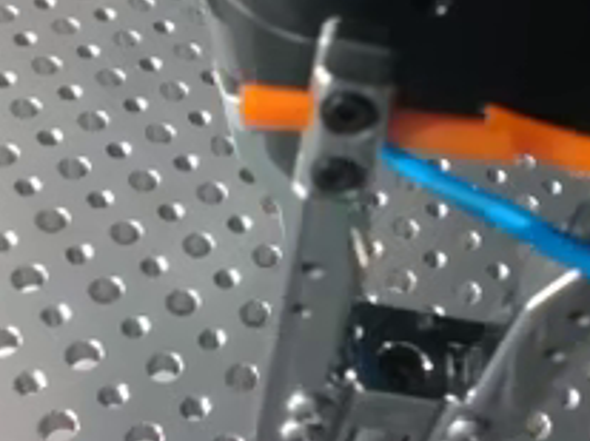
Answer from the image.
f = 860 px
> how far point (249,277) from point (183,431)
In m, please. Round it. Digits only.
0.05
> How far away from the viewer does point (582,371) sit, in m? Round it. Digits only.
0.24
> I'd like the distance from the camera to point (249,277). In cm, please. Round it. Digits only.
25
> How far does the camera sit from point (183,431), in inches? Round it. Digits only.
9
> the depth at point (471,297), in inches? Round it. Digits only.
10
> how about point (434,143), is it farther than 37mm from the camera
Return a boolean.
True
